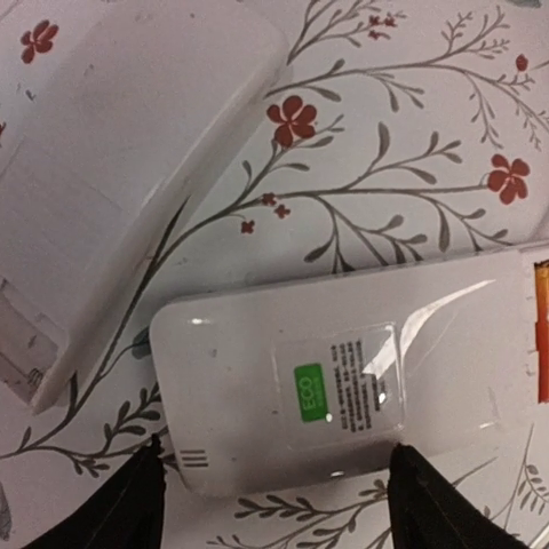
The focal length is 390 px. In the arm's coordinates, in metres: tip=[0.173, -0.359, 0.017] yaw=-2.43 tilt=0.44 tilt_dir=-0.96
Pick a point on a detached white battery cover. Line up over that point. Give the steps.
Detached white battery cover: pixel (293, 383)
Spot straight below the gripper: (277, 466)
Offset right in the image ≈ 0.004 m
Offset up in the image ≈ 0.024 m
Image right, in the arm's axes = (cos(yaw), sin(yaw)) = (cos(-2.43), sin(-2.43)) = (-0.757, -0.653)
Image up, in the arm's axes = (-sin(yaw), cos(yaw)) = (0.653, -0.757)
Move = offset right × image right + offset up × image up = 0.004 × (-0.757, -0.653) + 0.024 × (0.653, -0.757) = (0.013, -0.021) m
Goal = tip + move = (0.173, -0.359) + (0.013, -0.021) = (0.186, -0.380) m
Length of the move = √(0.013² + (-0.021)²) = 0.025 m
Lined up before the move (within 0.02 m)? 0.025 ≥ 0.02, so no
